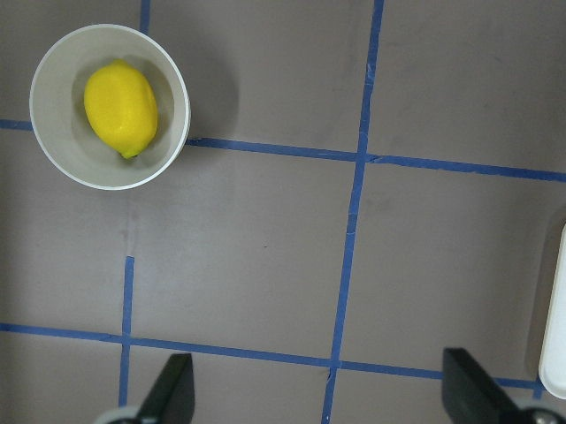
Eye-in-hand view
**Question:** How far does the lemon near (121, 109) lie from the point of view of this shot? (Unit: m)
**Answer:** About 0.394m.

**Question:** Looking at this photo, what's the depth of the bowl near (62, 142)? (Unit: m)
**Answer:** About 0.410m.

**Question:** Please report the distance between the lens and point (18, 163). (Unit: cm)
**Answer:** About 46.5cm.

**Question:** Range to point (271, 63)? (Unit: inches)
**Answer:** About 17.2in.

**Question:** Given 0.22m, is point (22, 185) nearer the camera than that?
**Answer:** No.

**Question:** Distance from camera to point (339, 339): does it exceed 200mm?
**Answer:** Yes.

